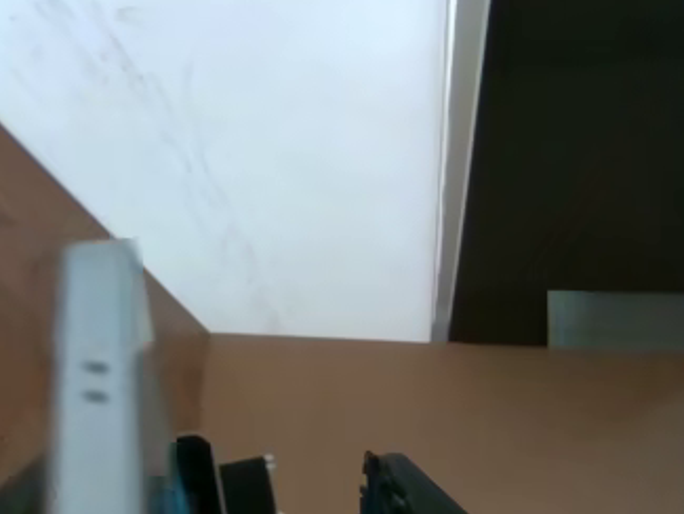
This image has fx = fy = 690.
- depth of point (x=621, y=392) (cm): 101
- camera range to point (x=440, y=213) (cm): 68
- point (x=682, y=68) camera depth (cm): 116
